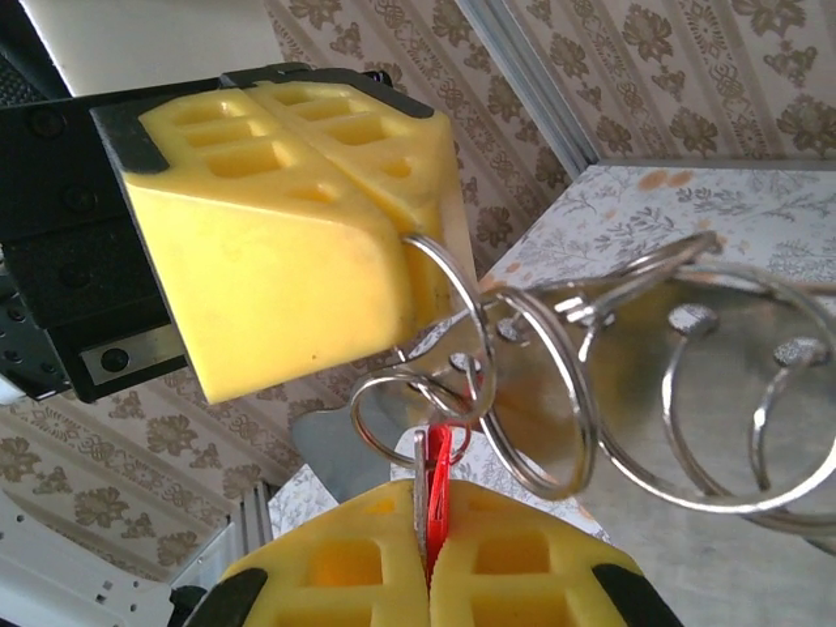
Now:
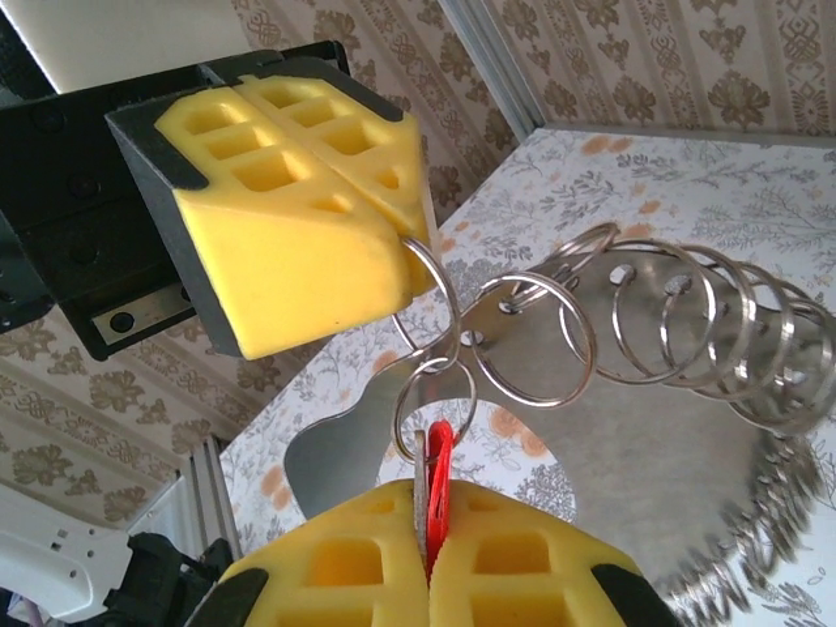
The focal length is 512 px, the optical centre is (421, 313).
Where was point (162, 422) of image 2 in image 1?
[214, 467]
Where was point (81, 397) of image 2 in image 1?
[139, 441]
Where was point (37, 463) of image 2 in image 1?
[96, 505]
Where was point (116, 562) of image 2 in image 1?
[158, 616]
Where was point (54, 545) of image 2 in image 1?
[98, 597]
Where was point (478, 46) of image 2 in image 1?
[526, 87]
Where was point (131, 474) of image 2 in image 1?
[184, 519]
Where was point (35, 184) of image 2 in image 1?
moved
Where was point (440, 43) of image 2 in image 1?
[488, 86]
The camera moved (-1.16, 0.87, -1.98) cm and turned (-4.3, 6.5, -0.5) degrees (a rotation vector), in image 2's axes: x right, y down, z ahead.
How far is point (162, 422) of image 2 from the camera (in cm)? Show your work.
Same point in image 1: (214, 467)
Lens distortion: small
Without the rotation = (214, 467) rotated by (4.3, -6.5, 0.5) degrees = (147, 431)
Parallax in x = 147 − 162 = -15 px
Pixels from centre = 147 − 421 = -274 px
Depth = (focal length × move right − pixels from centre × move ahead) ÷ parallax = (512 × (-1.16) − (-274) × (-1.98)) ÷ (-15) = (-593.92 − 542.52) ÷ (-15) = -1136.44 ÷ (-15) = 75.8 cm
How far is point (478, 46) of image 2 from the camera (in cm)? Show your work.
Same point in image 1: (526, 87)
Lens distortion: small
Without the rotation = (526, 87) rotated by (4.3, -6.5, 0.5) degrees = (471, 45)
Parallax in x = 471 − 478 = -7 px, too small to triangulate
Depth by eye ≈ 77.0 cm
